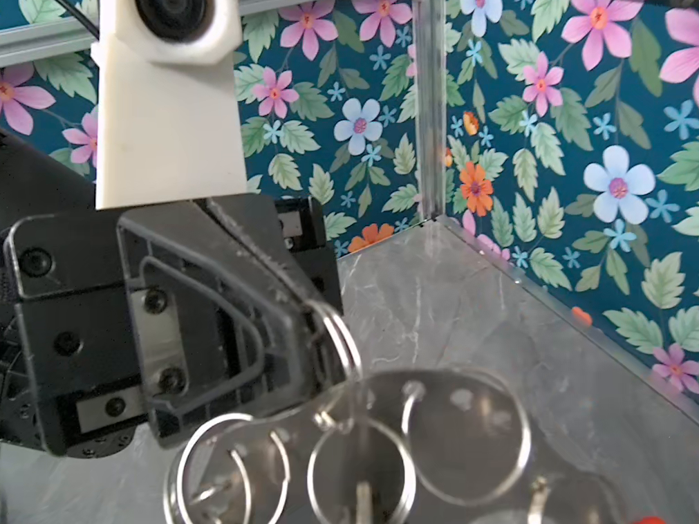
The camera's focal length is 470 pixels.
Q: Find the real distance, not the image one, between the spot at (543, 394) and the spot at (550, 243). [m] Format: JSON
A: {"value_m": 0.215}
Q: Find the real distance, not the image one, between the spot at (576, 233) and the spot at (281, 217). [m] Format: JSON
A: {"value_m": 0.536}
Q: Find the real distance, not the image one, between the spot at (334, 352) and the spot at (593, 311). [m] Format: JSON
A: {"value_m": 0.633}
Q: Need depth of the spot at (576, 233) from the camera. [m] Format: JSON
A: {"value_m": 0.609}
Q: is the spot at (465, 286) nearer to camera compared to the spot at (543, 394)
Format: JSON
A: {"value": false}
Q: Can you tell how far the spot at (550, 243) is from the camera in m? Format: JSON
A: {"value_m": 0.658}
Q: So how far away from us is the spot at (593, 311) in this picture in m? Format: JSON
A: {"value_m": 0.625}
